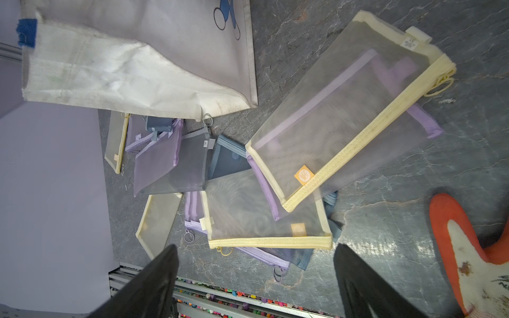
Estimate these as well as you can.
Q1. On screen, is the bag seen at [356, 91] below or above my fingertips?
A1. Above

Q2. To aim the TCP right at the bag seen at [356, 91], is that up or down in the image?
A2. Up

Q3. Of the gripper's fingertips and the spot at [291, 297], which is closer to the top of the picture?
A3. The gripper's fingertips

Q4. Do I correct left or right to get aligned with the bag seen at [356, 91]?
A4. Right

